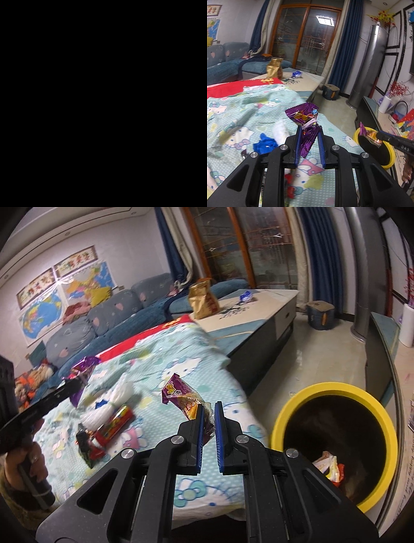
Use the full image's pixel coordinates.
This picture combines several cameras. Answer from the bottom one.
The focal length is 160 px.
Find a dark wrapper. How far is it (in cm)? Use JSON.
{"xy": [85, 440], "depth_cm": 19.5}
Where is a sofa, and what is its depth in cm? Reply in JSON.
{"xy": [109, 318], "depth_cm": 215.6}
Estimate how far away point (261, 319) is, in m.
0.816
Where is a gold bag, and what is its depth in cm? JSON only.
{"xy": [202, 300], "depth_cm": 99.6}
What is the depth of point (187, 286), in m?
2.332
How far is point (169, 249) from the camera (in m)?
2.148
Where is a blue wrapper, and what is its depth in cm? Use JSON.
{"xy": [245, 296], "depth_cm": 110.3}
